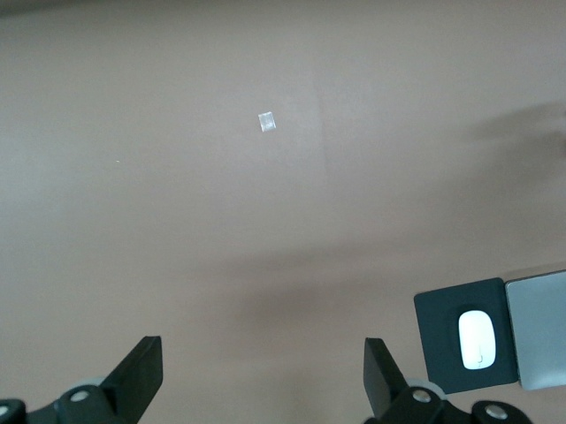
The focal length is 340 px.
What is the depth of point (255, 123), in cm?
59.8
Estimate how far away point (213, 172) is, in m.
0.61
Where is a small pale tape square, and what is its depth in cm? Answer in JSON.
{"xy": [266, 118], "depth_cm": 59.6}
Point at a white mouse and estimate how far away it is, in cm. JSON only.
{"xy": [474, 322], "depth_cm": 61.3}
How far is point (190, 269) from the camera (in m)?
0.64
